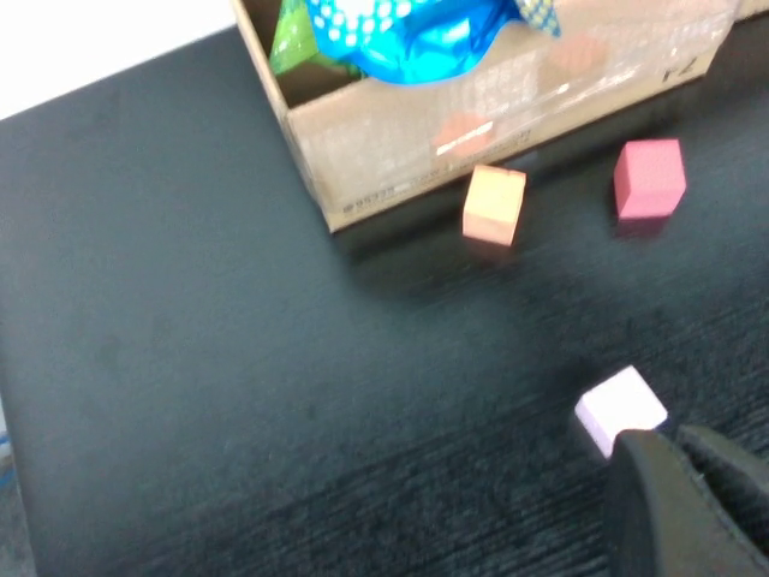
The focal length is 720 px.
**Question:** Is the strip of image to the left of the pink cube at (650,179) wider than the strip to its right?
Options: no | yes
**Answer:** yes

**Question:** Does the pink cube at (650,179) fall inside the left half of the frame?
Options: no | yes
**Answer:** no

